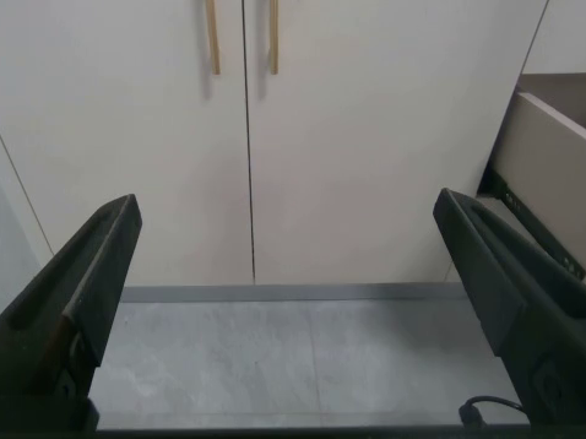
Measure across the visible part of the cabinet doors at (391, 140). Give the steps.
True size ≈ 40.7 cm
Opposite edges: (250, 140), (493, 140)
Size in the image = 493 - 250 = 243 px
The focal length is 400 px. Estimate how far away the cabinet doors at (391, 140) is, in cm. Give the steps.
Distance = focal length · true size / size in the image = 400 · 40.7 / 243 = 67.0 cm
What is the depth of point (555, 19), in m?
0.56
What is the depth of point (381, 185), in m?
0.72
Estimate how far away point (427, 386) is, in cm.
81.6
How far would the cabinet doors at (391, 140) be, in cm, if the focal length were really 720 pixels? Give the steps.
Distance = focal length · true size / size in the image = 720 · 40.7 / 243 = 120.6 cm
